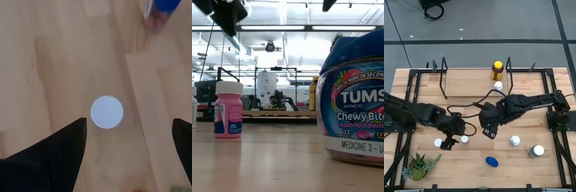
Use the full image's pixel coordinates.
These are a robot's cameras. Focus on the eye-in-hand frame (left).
How wide is the white cap at 107,111 from the gripper's point of view? No need to be exact.
Answer:
Something like 4 cm.
Give me the depth of the white cap at 107,111. No need to be exact.
Answer:
It's roughly 20 cm from the lens.
